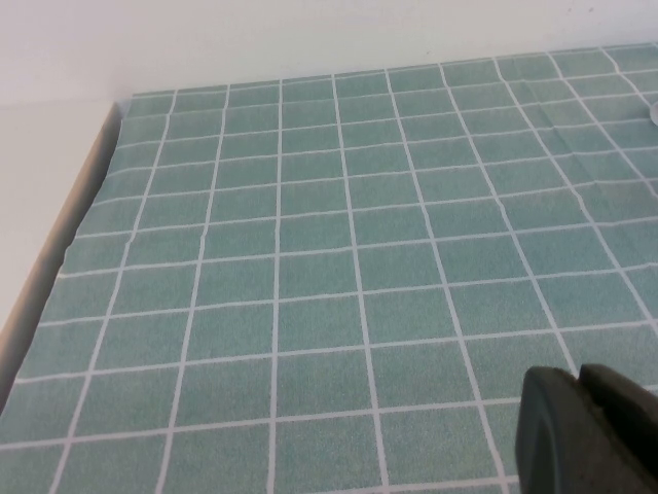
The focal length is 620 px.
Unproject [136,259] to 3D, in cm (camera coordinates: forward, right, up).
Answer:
(38.8, -12.0, -0.3)

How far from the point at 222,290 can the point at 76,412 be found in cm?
9.9

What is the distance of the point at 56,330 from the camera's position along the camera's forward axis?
0.345m

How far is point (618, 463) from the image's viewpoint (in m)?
0.082

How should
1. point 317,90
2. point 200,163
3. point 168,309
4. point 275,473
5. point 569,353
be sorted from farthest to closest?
1. point 317,90
2. point 200,163
3. point 168,309
4. point 569,353
5. point 275,473

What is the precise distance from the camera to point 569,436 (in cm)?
8.9

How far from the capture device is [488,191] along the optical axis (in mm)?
411

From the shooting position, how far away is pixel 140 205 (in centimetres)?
43.4

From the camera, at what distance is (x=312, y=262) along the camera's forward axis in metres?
0.371

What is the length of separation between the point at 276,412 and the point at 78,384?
0.103m

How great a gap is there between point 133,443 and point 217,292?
0.327ft

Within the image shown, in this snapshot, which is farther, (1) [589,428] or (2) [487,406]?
(2) [487,406]

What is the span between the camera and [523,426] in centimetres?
11.5

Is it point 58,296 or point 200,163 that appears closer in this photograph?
point 58,296

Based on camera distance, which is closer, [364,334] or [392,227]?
[364,334]

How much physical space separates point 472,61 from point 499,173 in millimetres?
181

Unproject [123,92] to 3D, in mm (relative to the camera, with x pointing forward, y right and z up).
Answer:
(568, -187, 147)

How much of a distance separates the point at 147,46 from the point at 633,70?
0.412 metres

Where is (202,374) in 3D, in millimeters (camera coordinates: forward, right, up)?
(312, -64, -59)

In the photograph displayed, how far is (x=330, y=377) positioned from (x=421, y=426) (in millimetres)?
50

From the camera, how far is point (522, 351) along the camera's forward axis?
307mm

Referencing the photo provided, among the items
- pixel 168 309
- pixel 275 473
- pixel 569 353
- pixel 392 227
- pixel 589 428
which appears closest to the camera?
pixel 589 428

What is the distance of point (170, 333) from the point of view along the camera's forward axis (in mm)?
335
